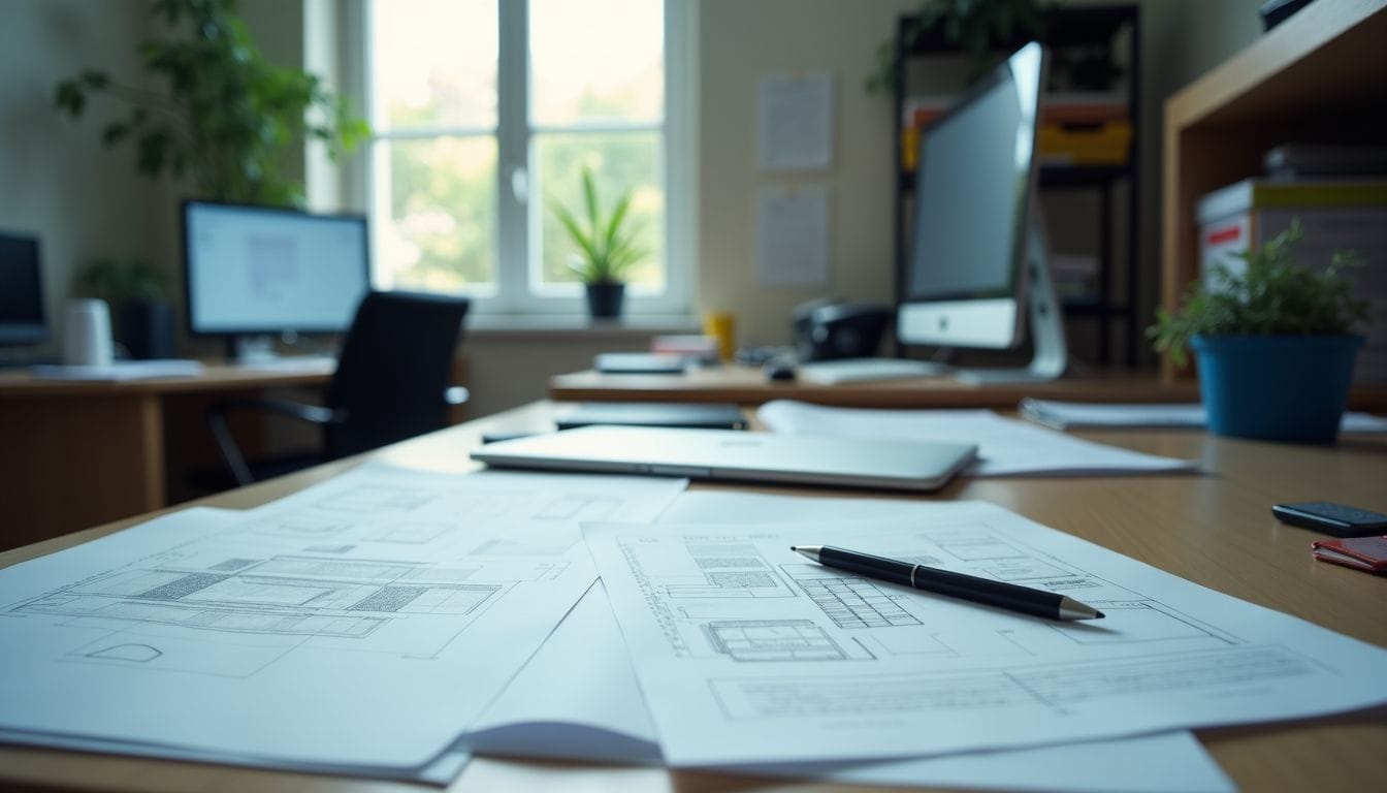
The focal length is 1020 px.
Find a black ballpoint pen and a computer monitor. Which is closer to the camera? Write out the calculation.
Black ballpoint pen: at (954, 584), depth ≈ 45.3 cm
Computer monitor: at (982, 229), depth ≈ 126.8 cm
Compare the depths: 45.3 < 126.8
Answer: black ballpoint pen
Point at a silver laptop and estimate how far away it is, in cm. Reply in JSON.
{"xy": [738, 455], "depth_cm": 72.5}
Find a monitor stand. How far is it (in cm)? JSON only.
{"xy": [1037, 325], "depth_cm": 138.3}
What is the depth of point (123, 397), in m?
1.574
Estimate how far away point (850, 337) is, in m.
1.721
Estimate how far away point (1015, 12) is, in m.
1.744
